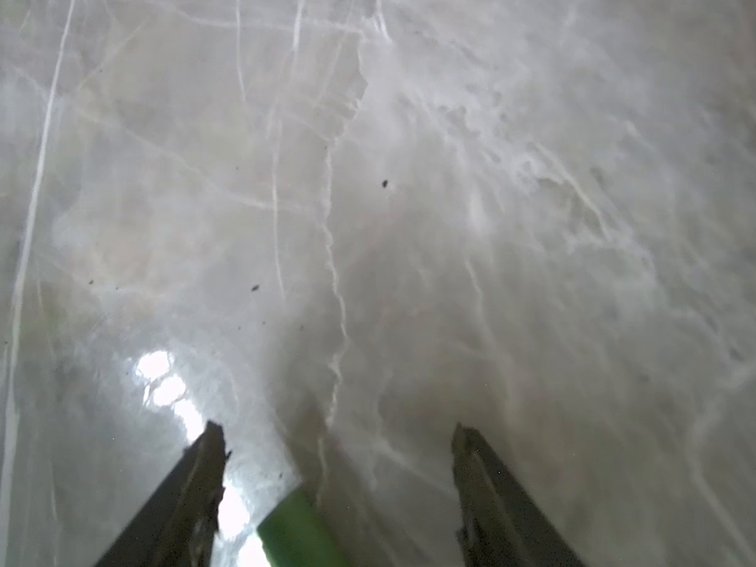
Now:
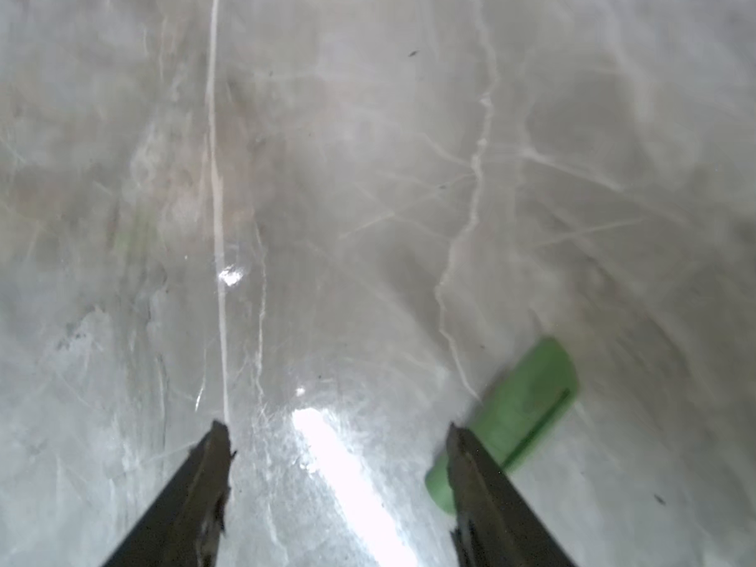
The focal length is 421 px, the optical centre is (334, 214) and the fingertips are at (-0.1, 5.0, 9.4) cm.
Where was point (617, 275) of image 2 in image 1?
out of view
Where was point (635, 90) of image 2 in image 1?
[503, 383]
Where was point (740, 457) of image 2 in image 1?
out of view
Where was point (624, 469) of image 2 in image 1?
out of view
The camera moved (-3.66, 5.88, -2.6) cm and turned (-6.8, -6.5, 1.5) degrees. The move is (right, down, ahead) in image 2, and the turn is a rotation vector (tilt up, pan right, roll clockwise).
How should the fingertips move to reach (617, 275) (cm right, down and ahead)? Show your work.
In image 1: out of view, so can't triangulate
Depth by eye ≈ 12.3 cm
Right of the camera = (x - centre x) · depth / focal length = (617 - 334) · 12.3 / 421 = 8.3 cm
Down from the camera = (y - centre y) · depth / focal length = (275 - 214) · 12.3 / 421 = 1.8 cm
From the fingertips = (right, down, depth) - fingertips = (8.3, 1.8, 12.3) - (-0.1, 5.0, 9.4) = (8.4, -3.2, 2.9) cm
Would closing now pinch that exact spot? no
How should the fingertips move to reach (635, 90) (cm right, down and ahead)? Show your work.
In image 1: (503, 383)
Lens distortion: small
Corrected for the turn = (503, 383) rotated by (6.8, 6.5, -1.5) degrees = (557, 330)
Parallax in y = 330 - 90 = 240 px
Pixels from centre = 330 - 214 = 116 px
Depth = (focal length · move down - pixels from centre · move ahead) / parallax = (421 · 5.88 - 116 · (-2.6)) / 240 = (2475.48 - (-301.6)) / 240 = 2777.08 / 240 = 11.6 cm
Right of the camera ≈ 8.3 cm
Down from the camera ≈ -3.2 cm
From the fingertips = (right, down, depth) - fingertips = (8.3, -3.2, 11.6) - (-0.1, 5.0, 9.4) = (8.4, -8.2, 2.2) cm
Would closing now pinch that exact spot? no
